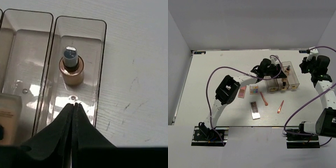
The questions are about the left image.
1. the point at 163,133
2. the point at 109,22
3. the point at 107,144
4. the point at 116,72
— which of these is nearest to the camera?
the point at 107,144

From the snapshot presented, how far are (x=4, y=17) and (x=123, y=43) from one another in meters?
0.200

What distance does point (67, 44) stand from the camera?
0.387 meters

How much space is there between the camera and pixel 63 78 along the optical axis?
0.367 meters

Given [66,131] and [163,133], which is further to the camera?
[163,133]

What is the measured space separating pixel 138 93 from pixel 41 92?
0.520 feet

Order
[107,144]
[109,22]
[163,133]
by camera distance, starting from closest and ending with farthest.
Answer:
[107,144], [163,133], [109,22]

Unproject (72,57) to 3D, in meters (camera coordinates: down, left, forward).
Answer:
(-0.033, 0.014, 0.276)

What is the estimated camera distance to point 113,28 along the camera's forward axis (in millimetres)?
396

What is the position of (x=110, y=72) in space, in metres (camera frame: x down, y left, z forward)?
(-0.020, -0.045, 0.373)

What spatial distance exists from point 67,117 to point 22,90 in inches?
10.34

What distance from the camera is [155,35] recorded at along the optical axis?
393 millimetres

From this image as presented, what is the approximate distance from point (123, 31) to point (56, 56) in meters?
0.127

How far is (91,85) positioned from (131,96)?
69 mm

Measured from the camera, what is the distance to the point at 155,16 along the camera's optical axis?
1.325 ft

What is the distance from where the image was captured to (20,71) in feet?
1.217

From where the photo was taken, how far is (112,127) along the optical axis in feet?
1.138

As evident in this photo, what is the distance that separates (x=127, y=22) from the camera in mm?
400

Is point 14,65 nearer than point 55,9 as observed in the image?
Yes

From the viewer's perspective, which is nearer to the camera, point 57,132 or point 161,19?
point 57,132

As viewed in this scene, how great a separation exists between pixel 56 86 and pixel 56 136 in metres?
0.277

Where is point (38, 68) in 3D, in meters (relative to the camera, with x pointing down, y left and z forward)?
(-0.027, 0.076, 0.373)

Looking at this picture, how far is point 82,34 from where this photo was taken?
0.378 m
